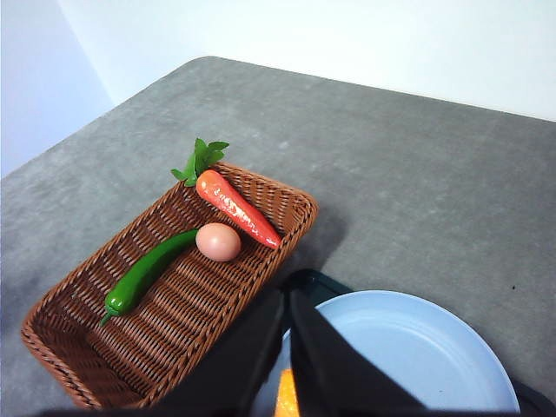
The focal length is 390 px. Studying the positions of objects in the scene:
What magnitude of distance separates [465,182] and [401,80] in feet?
0.805

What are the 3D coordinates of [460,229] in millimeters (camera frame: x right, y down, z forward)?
(199, 26, 446)

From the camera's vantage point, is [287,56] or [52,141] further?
[52,141]

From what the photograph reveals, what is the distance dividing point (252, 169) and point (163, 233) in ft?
0.581

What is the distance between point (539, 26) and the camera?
19.00 inches

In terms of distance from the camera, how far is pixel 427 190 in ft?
1.635

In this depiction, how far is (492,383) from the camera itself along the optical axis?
30.8 centimetres

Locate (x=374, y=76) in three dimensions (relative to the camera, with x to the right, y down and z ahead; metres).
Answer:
(0.157, -0.229, 0.685)

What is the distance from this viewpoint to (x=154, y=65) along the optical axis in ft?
3.639

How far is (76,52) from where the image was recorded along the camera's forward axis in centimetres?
123.9

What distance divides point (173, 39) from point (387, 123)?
63.8cm

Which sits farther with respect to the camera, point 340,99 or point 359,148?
point 340,99

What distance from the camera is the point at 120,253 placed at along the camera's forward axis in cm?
45.1

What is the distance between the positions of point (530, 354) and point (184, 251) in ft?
1.222

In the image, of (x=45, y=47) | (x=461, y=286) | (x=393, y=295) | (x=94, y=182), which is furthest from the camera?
(x=45, y=47)

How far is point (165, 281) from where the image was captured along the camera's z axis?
0.459m

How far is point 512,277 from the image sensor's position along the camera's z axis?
15.47 inches

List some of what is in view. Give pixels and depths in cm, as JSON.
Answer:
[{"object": "red carrot", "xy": [236, 208], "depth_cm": 46.6}, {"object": "long green pepper", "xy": [146, 272], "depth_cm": 44.0}, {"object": "small pinkish egg", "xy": [218, 242], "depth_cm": 43.8}]
